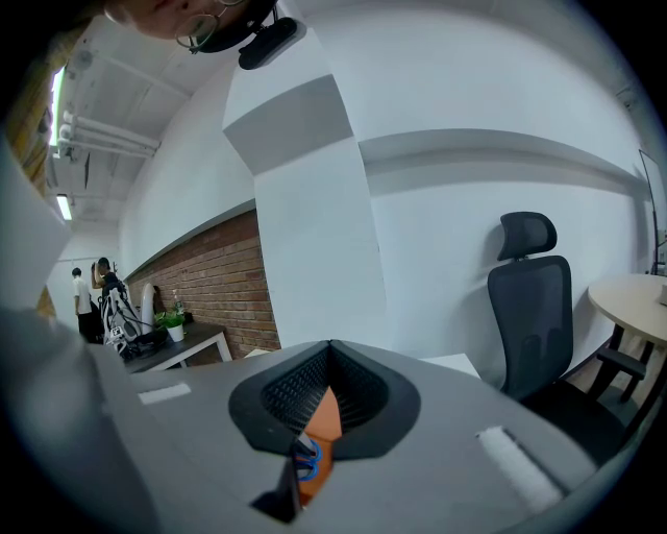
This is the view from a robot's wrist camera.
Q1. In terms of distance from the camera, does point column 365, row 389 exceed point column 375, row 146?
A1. no

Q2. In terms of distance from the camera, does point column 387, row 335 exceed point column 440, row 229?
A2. no

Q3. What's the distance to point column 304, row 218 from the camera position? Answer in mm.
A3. 500 mm

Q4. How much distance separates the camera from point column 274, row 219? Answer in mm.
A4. 534 mm

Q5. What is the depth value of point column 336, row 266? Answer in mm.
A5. 484 mm

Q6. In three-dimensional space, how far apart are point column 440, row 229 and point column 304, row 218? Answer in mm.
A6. 520 mm

